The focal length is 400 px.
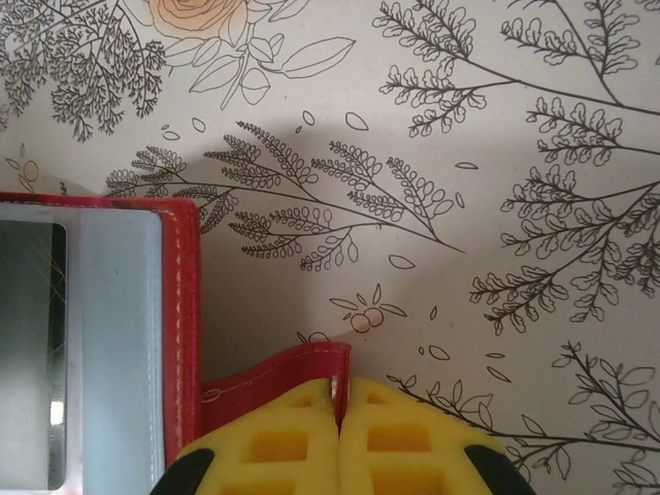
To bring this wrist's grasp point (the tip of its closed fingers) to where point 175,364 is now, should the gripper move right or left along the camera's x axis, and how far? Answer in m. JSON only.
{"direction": "left", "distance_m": 0.031}

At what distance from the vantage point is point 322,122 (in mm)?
105

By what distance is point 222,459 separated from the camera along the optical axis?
0.06 m

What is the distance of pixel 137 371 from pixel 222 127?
70 mm

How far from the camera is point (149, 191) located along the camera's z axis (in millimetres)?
124

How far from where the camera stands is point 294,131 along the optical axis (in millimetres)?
107

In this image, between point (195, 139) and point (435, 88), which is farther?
point (195, 139)

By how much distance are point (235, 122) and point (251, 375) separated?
0.07m

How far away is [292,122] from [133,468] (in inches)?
3.43

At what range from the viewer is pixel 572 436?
0.289 ft

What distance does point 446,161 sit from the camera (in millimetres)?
95

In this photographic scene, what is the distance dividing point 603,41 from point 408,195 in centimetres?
5.1

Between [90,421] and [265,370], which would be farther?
[265,370]

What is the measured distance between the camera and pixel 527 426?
0.09m

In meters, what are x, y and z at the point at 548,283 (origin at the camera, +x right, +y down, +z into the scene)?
(0.048, 0.008, 0.089)

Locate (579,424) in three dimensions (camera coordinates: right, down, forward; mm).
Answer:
(54, 39, 88)

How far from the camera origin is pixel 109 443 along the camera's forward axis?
0.256 ft

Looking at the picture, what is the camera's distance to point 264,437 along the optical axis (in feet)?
0.23

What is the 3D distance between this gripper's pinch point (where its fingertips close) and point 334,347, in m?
0.01

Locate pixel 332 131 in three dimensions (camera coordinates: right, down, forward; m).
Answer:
(0.000, -0.030, 0.104)

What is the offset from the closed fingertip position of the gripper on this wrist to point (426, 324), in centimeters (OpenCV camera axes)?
(2.1, -1.7, 0.4)

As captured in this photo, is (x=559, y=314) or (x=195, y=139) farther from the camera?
(x=195, y=139)

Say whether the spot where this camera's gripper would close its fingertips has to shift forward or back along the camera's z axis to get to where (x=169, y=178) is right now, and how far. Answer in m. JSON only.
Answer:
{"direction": "forward", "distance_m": 0.028}

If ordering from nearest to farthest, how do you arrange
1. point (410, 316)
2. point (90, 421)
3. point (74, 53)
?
point (90, 421) < point (410, 316) < point (74, 53)

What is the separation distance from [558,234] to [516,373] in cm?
3.3

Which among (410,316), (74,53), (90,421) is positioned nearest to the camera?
(90,421)

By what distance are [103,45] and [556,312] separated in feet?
0.50
